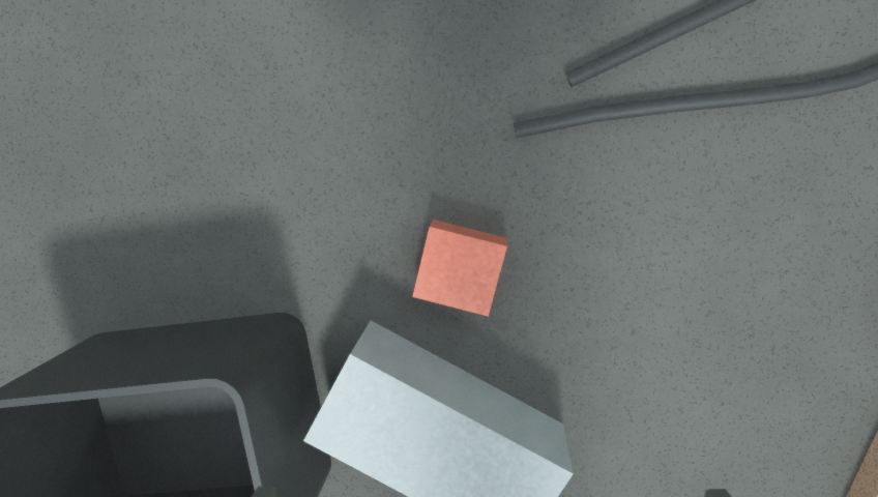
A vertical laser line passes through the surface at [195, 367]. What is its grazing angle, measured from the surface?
approx. 0 degrees
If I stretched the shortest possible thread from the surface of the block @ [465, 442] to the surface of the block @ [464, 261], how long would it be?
approx. 0.024 metres
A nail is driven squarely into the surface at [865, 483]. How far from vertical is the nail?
approx. 90 degrees
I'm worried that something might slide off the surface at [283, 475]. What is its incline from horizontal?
approx. 90 degrees
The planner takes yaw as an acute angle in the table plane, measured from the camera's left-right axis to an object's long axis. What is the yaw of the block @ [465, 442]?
approx. 28 degrees
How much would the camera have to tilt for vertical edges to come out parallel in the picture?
approx. 77 degrees
